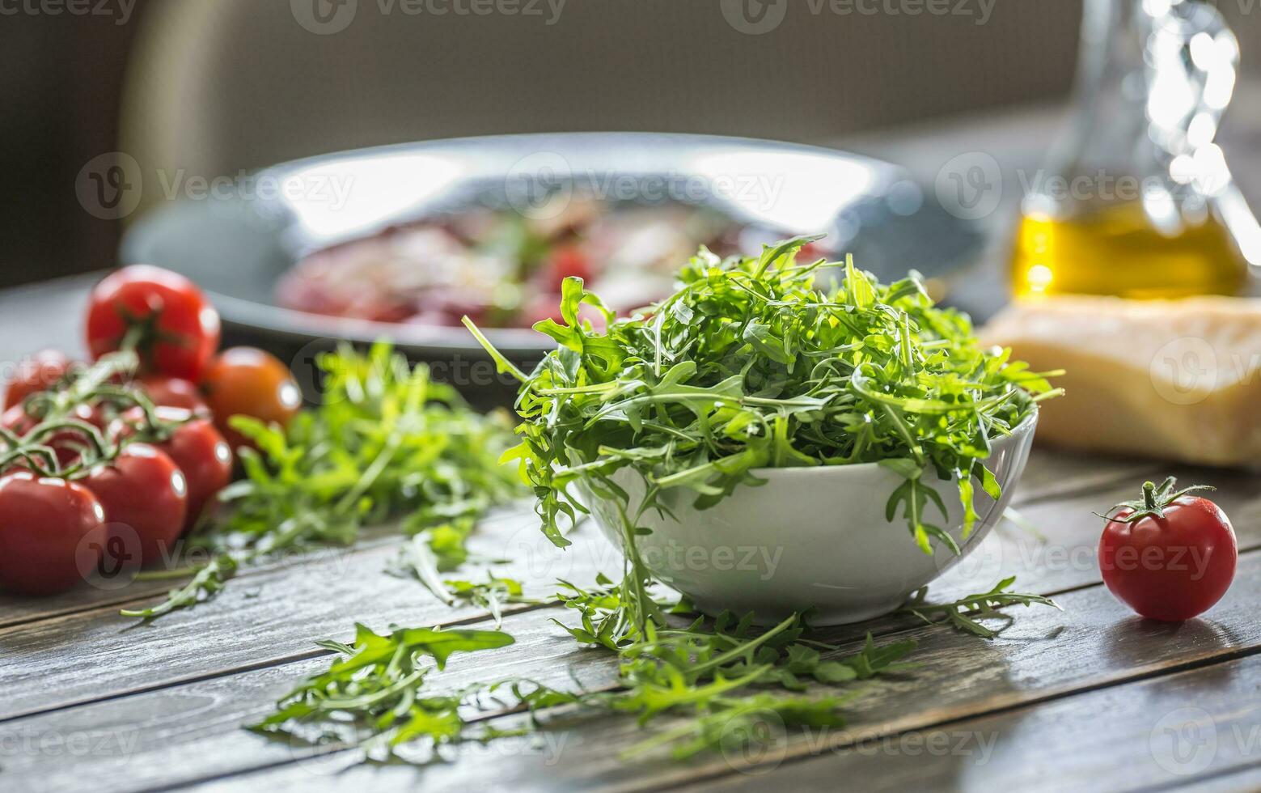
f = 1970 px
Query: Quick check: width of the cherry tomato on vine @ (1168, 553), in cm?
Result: 3.4
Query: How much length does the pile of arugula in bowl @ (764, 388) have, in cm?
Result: 13.1
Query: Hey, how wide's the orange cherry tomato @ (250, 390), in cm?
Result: 3.3
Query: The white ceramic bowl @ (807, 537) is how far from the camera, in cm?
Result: 47.5
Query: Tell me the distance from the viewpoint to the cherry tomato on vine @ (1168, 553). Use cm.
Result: 49.7
